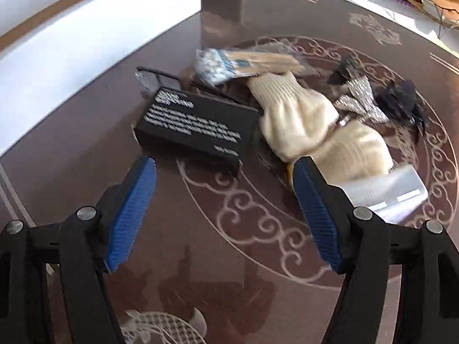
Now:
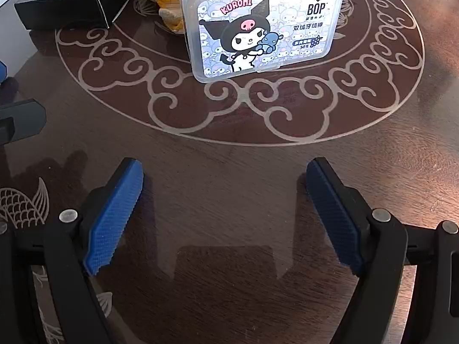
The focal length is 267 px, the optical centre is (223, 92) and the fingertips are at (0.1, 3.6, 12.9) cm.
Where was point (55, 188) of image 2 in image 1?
[212, 316]
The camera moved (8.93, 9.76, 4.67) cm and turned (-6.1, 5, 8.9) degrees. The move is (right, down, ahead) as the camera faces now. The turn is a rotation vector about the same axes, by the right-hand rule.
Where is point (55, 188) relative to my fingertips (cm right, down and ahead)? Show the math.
Same point in image 1: (212, 316)
Lens distortion: too large to triangulate
Depth by eye ≈ 11.0 cm
Right of the camera ≈ -8.6 cm
Down from the camera ≈ 4.9 cm
Offset = (right, down, depth) - fingertips = (-8.6, 4.9, 11.0) - (0.1, 3.6, 12.9) = (-8.7, 1.3, -1.9) cm
Between the fingers? no
